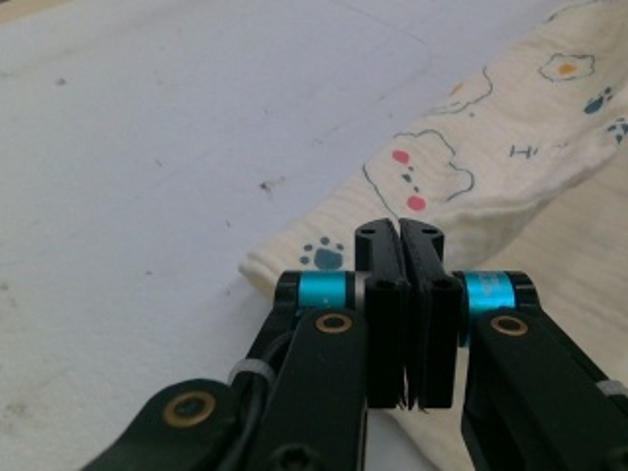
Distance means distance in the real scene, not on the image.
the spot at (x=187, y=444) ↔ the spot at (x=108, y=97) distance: 255 millimetres.
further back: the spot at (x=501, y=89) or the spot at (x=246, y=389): The spot at (x=501, y=89).
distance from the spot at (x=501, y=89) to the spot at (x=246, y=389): 195 millimetres.
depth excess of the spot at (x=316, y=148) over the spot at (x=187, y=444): 176 millimetres.
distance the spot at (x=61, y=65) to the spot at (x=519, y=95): 272 millimetres.
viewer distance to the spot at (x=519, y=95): 198 millimetres.
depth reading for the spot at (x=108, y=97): 260 millimetres.
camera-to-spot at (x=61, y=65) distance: 280 millimetres.
